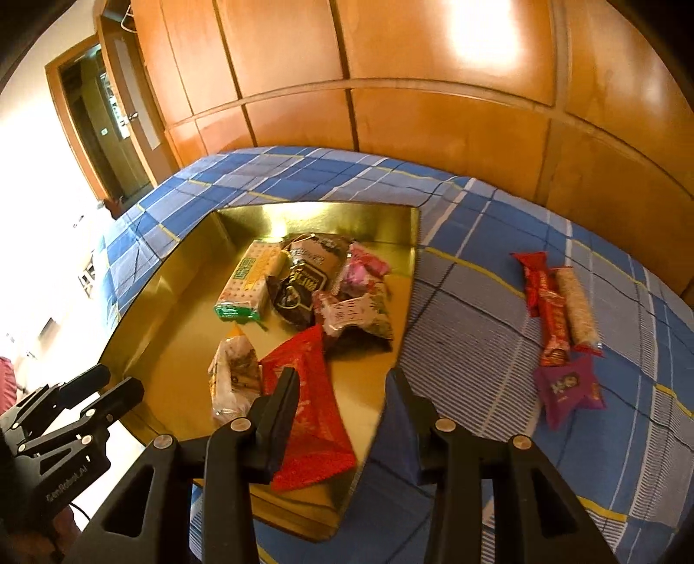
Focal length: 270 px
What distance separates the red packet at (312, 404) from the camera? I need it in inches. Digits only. 6.6
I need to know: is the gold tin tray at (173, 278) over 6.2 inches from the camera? yes
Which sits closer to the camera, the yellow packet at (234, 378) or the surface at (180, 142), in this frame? yellow packet at (234, 378)
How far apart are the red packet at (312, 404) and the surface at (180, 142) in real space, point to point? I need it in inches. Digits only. 54.8
